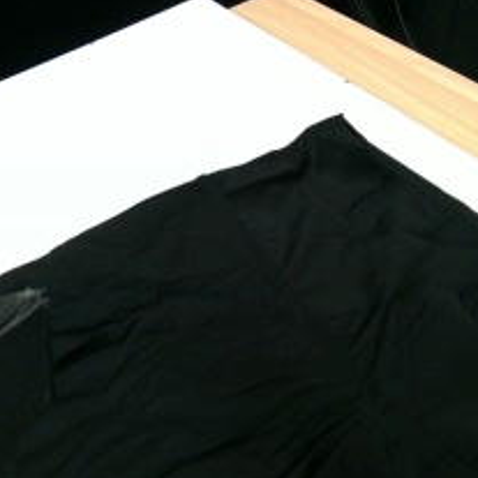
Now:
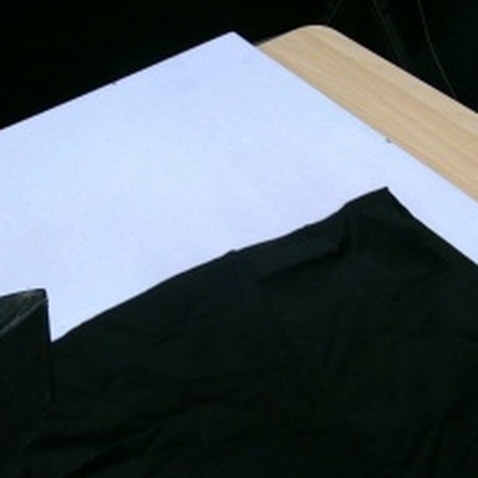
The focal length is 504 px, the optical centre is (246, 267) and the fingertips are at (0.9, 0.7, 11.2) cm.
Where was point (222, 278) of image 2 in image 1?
[193, 196]
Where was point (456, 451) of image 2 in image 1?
[401, 323]
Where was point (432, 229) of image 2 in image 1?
[382, 149]
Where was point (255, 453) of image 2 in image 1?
[223, 334]
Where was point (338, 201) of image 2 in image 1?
[299, 131]
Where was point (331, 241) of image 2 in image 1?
[292, 162]
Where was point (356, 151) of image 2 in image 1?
[317, 90]
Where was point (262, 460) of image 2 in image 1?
[230, 339]
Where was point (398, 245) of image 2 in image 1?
[352, 163]
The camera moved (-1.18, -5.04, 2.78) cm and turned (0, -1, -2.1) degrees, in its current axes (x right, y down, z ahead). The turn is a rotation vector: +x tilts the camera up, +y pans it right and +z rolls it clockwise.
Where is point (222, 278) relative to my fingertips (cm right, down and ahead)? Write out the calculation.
Same point in image 1: (193, 196)
Lens distortion: small
With the camera's turn undone = (193, 196) rotated by (0, 1, 2.1) degrees = (205, 194)
Shift in y = 194 - 278 = -84 px
Pixels from centre = 194 - 267 = -73 px
Depth = (focal length * move down - pixels from centre * move ahead) / shift = (504 * (-5.04) - (-73) * 2.78) / (-84) = (-2540.16 - (-202.94)) / (-84) = -2337.22 / (-84) = 27.8 cm
Right of the camera = (x - centre x) * depth / focal length = (222 - 246) * 27.8 / 504 = -1.3 cm
Down from the camera = (y - centre y) * depth / focal length = (278 - 267) * 27.8 / 504 = 0.6 cm
Offset = (right, down, depth) - fingertips = (-1.3, 0.6, 27.8) - (0.9, 0.7, 11.2) = (-2.2, -0.1, 16.6) cm
Between the fingers? no
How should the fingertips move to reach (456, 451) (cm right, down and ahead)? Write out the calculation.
Same point in image 1: (401, 323)
Lens distortion: small
With the camera's turn undone = (401, 323) rotated by (0, 1, 2.1) degrees = (409, 329)
Shift in y = 329 - 451 = -122 px
Pixels from centre = 329 - 267 = 62 px
Depth = (focal length * move down - pixels from centre * move ahead) / shift = (504 * (-5.04) - 62 * 2.78) / (-122) = (-2540.16 - 172.36) / (-122) = -2712.52 / (-122) = 22.2 cm
Right of the camera = (x - centre x) * depth / focal length = (456 - 246) * 22.2 / 504 = 9.2 cm
Down from the camera = (y - centre y) * depth / focal length = (451 - 267) * 22.2 / 504 = 8.1 cm
Offset = (right, down, depth) - fingertips = (9.2, 8.1, 22.2) - (0.9, 0.7, 11.2) = (8.3, 7.4, 11.0) cm
Between the fingers? no
